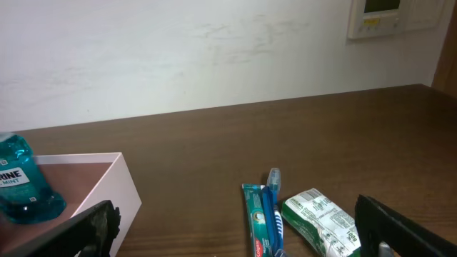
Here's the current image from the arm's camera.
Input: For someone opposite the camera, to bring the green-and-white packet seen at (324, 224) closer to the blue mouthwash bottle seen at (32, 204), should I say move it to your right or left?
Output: right
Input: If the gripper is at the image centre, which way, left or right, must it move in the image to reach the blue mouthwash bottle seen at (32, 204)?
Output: left
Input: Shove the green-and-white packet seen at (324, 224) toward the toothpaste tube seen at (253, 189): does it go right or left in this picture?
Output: left
